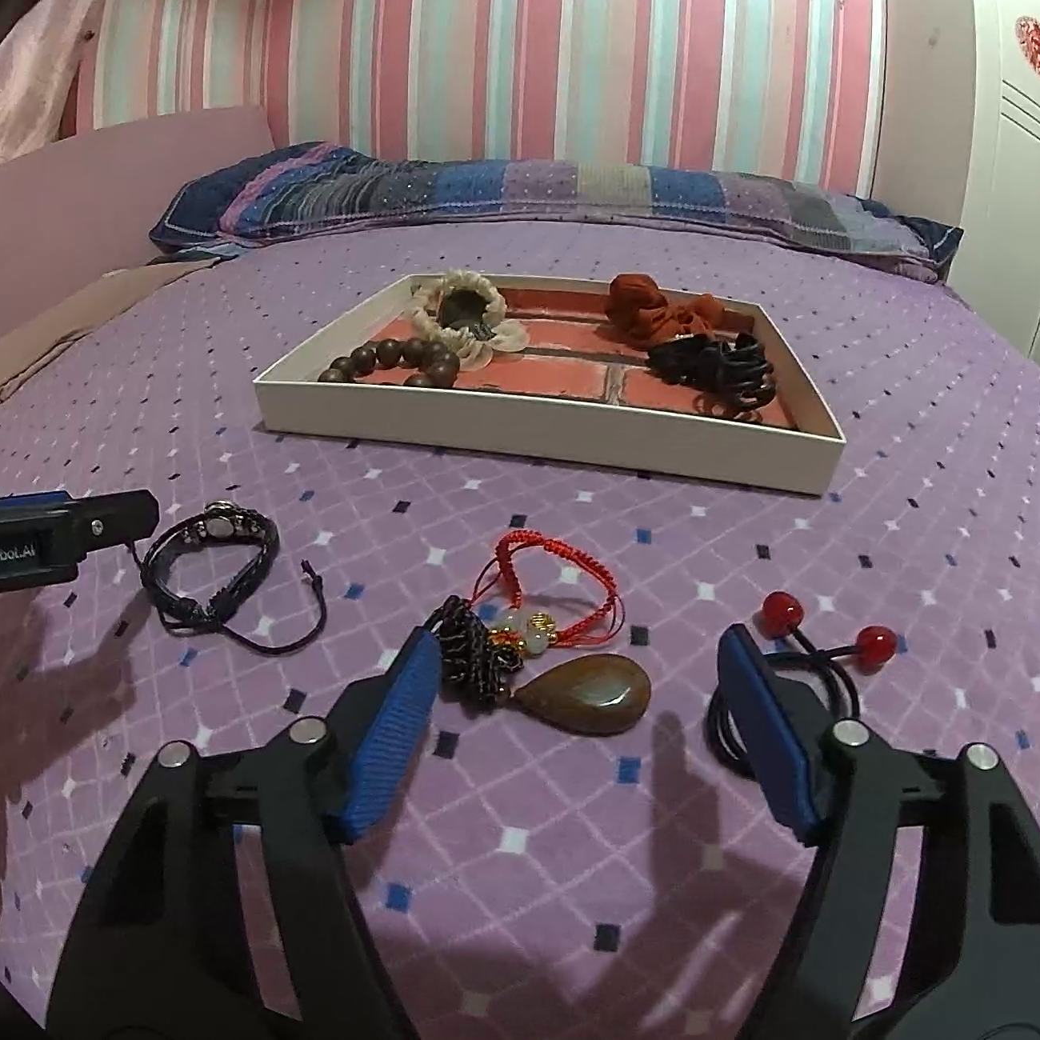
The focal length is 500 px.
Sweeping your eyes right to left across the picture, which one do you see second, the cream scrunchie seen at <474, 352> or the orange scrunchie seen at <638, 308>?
The cream scrunchie
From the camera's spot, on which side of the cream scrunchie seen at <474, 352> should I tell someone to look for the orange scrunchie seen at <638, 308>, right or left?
Right
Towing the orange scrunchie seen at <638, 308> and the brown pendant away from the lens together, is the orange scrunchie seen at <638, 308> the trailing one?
No
